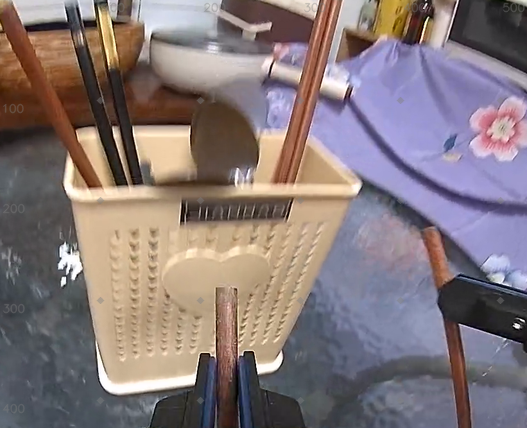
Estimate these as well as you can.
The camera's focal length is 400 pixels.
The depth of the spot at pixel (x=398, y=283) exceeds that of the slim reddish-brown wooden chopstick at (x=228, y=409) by 11.7 inches.
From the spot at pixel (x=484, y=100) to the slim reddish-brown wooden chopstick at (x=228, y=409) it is 36.5 inches.
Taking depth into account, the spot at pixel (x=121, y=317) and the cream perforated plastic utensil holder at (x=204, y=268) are 2.1 inches apart.
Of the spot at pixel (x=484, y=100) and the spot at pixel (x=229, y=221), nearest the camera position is the spot at pixel (x=229, y=221).
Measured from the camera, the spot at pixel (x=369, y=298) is 14.6 inches away.
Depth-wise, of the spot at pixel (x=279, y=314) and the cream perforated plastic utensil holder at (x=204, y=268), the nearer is the cream perforated plastic utensil holder at (x=204, y=268).
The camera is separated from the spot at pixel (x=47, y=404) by 8.1 inches.
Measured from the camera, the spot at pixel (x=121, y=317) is 7.6 inches away.
